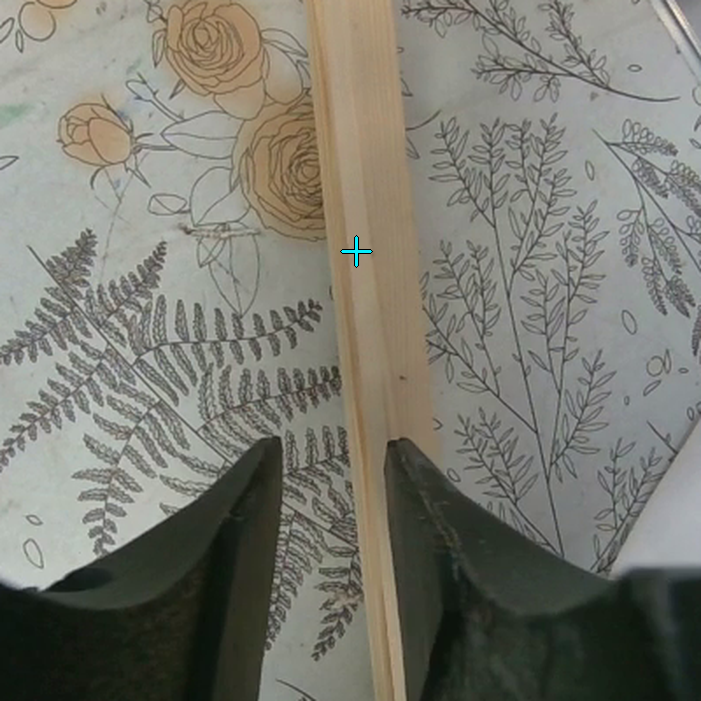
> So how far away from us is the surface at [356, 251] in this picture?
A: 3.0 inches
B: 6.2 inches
B
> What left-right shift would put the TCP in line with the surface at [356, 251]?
0.2 inches right
